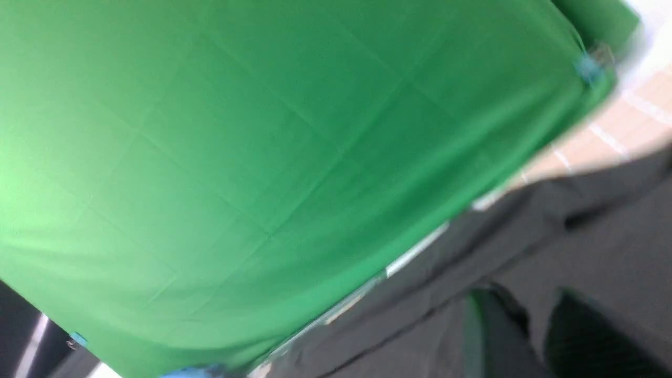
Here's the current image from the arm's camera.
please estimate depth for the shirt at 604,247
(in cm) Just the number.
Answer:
41.6
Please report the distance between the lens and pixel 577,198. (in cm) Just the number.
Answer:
47.8
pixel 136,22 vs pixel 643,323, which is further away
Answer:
pixel 136,22
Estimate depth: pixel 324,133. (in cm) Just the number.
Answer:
57.3
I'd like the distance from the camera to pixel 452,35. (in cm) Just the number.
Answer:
51.8
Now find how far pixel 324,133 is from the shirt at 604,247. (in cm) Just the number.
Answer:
31.9
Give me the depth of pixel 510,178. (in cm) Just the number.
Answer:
58.5
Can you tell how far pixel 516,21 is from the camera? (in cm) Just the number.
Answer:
51.3
